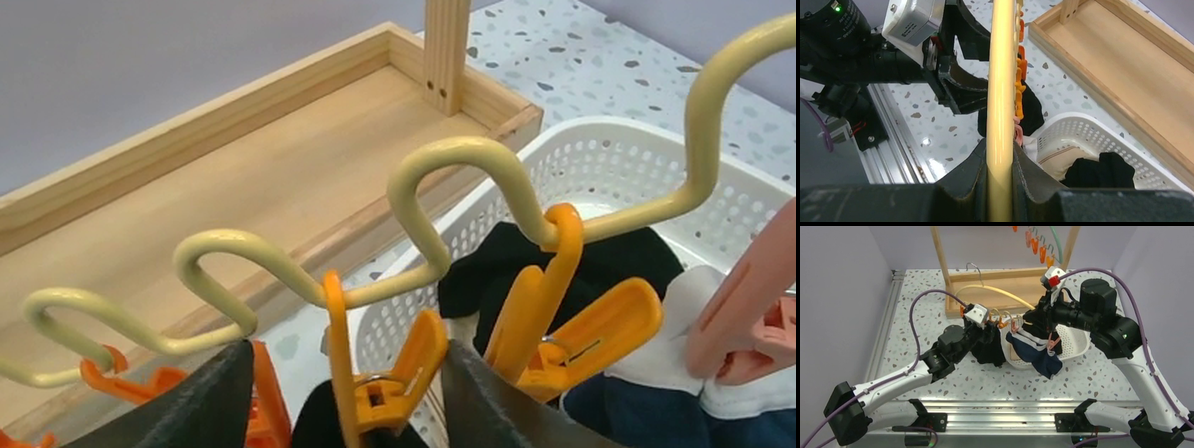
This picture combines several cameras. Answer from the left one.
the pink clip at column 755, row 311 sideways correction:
88 mm to the right
